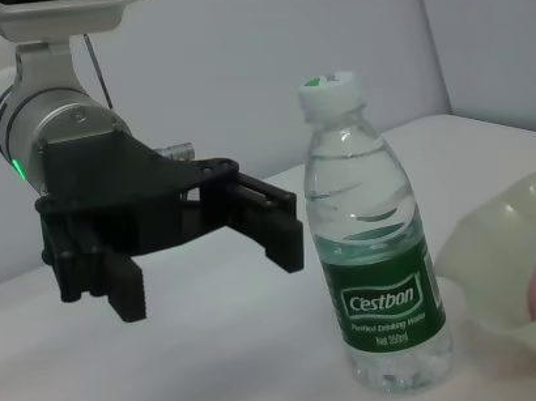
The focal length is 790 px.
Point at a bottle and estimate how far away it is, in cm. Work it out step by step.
Location: (364, 214)
Endpoints: (322, 77), (413, 390)
Apparent span = sqrt((413 - 322)^2 + (390 - 77)^2) = 326 px
Real span ≈ 17.7 cm
Depth = focal length * real span / apparent span = 790 * 17.7 / 326 = 42.9 cm
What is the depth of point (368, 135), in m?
0.419
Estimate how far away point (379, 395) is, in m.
0.444
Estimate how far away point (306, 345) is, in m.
0.520
